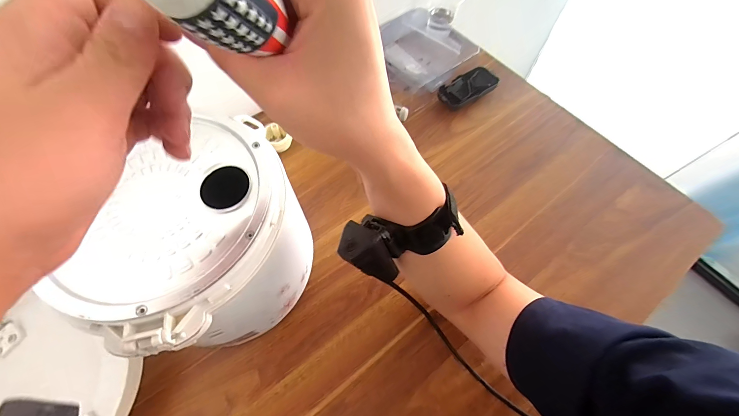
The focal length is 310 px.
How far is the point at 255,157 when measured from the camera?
10.61 inches

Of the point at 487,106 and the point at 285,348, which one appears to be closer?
the point at 285,348

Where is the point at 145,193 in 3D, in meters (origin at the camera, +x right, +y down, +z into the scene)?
(-0.188, -0.012, 0.262)

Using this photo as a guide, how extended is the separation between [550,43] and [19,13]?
1607 mm

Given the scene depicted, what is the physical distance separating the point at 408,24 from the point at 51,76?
24.66 inches

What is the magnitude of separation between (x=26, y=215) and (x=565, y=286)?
512mm

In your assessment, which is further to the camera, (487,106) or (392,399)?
(487,106)

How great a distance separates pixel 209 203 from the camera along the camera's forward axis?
0.844 ft

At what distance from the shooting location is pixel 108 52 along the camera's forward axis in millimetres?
127

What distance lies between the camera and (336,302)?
0.401 meters

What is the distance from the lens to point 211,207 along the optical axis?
0.840 feet

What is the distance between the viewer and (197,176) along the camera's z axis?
269 millimetres

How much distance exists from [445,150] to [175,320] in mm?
452

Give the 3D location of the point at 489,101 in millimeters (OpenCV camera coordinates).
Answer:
(225, -198, 581)

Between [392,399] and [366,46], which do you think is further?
[392,399]

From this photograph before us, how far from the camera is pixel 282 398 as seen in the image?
0.355 m

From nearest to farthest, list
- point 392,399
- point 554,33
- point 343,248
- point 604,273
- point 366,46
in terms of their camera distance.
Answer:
point 366,46 → point 343,248 → point 392,399 → point 604,273 → point 554,33

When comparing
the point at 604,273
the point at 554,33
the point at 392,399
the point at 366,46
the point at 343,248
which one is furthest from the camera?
the point at 554,33

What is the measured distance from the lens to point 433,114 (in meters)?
0.548

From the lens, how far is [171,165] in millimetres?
275

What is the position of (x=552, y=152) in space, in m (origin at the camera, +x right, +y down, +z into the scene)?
(0.312, -0.094, 0.530)

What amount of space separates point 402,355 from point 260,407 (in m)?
0.170

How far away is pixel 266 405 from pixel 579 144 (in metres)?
0.601
